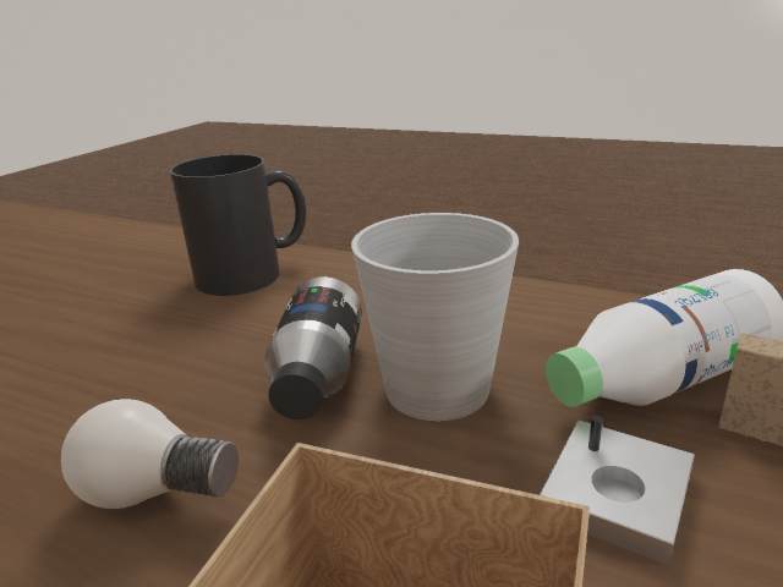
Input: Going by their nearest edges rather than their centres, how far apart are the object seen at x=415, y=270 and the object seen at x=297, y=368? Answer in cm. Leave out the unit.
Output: 1.6
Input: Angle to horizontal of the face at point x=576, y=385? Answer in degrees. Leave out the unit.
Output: 89
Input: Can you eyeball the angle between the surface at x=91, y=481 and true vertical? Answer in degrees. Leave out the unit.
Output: 12
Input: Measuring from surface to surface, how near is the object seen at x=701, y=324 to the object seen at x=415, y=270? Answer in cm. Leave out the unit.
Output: 2.8
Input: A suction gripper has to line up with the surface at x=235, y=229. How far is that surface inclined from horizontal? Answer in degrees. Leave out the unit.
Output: 90
